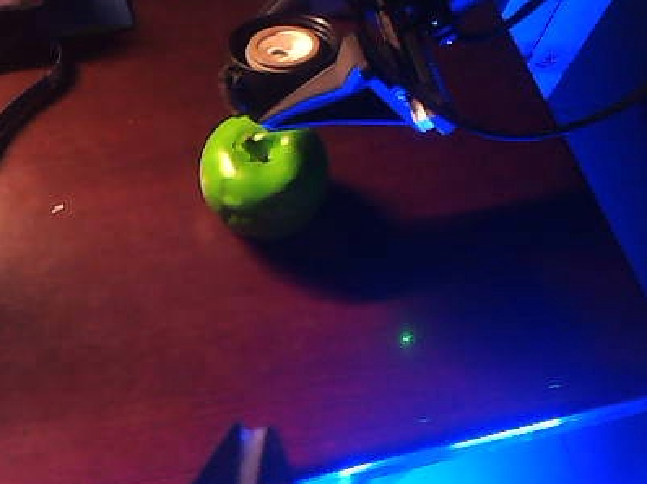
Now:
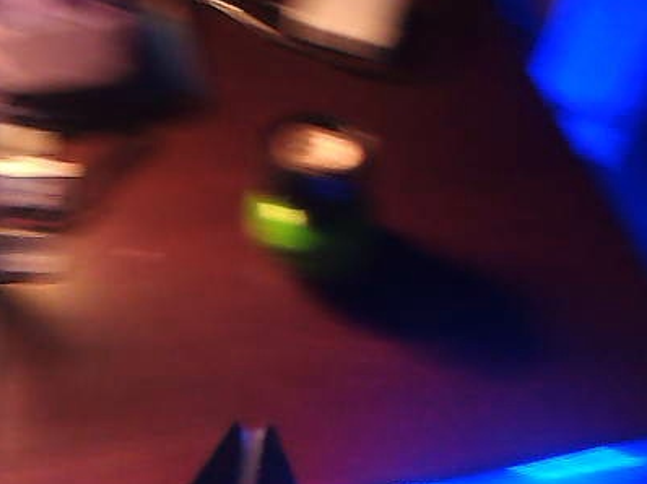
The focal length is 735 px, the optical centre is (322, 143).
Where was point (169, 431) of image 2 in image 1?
[85, 411]
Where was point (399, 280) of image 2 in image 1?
[348, 242]
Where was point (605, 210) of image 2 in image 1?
[567, 171]
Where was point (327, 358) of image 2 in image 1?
[267, 328]
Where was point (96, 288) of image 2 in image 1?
[1, 246]
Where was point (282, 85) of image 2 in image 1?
[222, 21]
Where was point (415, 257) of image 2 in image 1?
[366, 217]
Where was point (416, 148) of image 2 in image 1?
hidden
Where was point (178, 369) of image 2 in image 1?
[96, 340]
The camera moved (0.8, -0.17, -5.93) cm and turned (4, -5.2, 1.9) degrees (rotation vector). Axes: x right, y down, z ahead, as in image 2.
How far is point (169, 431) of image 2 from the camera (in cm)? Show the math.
Same point in image 1: (85, 411)
Lens distortion: small
Corrected for the turn = (85, 411) rotated by (-4, 5.2, -1.9) degrees = (161, 470)
Disparity in y = 470 - 431 = 39 px
Pixels from centre = 470 - 143 = 327 px
Depth = (focal length × move down - pixels from centre × move ahead) / disparity = (735 × (-0.17) - 327 × (-5.93)) / 39 = (-124.95 - (-1939.11)) / 39 = 1814.16 / 39 = 46.5 cm
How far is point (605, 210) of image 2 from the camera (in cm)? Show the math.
Same point in image 1: (567, 171)
Lens distortion: small
Corrected for the turn = (567, 171) rotated by (-4, 5.2, -1.9) degrees = (647, 215)
Disparity in x = 647 - 605 = 42 px
Pixels from centre = 647 - 322 = 325 px
Depth = (focal length × move right - pixels from centre × move ahead) / disparity = (735 × 0.8 - 325 × (-5.93)) / 42 = (588 - (-1927.25)) / 42 = 2515.25 / 42 = 59.9 cm
